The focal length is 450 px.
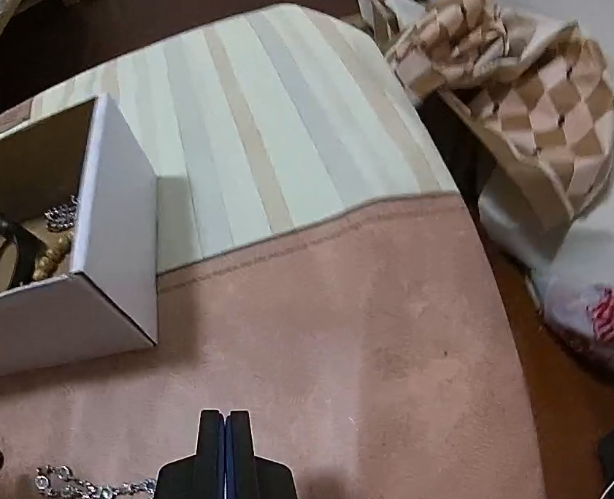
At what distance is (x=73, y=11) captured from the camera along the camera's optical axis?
1727 millimetres

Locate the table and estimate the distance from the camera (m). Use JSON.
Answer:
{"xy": [373, 361], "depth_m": 0.189}

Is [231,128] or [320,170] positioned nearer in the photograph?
[320,170]

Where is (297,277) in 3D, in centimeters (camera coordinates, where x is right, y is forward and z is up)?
(-0.5, 21.7, -1.4)

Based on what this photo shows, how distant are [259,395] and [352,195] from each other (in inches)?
4.55

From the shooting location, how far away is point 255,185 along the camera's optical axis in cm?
25.4

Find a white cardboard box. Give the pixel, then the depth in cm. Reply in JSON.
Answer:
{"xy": [52, 324], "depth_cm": 16.8}

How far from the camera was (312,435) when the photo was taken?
0.569 ft

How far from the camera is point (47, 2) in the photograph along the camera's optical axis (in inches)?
71.62

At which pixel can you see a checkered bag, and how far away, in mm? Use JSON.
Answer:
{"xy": [519, 105], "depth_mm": 621}

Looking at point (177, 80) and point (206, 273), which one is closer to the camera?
point (206, 273)

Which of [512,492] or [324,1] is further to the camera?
[324,1]

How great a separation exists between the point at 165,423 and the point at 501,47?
0.67m

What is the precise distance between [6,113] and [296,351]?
15.41 inches

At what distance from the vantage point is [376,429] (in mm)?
172

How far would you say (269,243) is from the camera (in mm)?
231

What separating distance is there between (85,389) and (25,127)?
0.15m

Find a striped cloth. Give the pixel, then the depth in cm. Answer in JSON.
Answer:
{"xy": [263, 105], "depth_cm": 29.3}

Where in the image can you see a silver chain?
(88, 485)

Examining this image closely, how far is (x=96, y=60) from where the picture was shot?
1.34 meters

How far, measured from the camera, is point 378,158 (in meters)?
0.25

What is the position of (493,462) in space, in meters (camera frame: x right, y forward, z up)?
(0.081, 0.159, -0.082)
